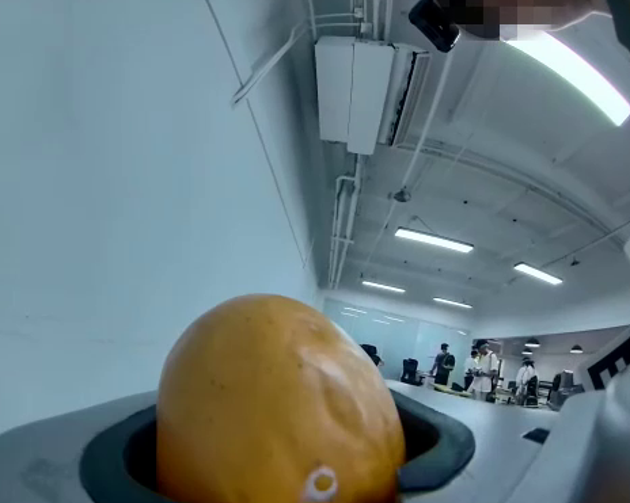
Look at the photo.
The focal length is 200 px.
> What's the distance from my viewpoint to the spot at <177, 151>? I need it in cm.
51.9
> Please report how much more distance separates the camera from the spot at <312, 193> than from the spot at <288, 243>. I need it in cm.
66.4
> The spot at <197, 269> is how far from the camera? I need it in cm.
71.6
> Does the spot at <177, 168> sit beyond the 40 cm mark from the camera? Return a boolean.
True
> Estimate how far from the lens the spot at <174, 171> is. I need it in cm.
52.7
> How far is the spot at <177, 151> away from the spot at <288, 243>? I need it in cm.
145.8
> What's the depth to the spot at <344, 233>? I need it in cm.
310.0
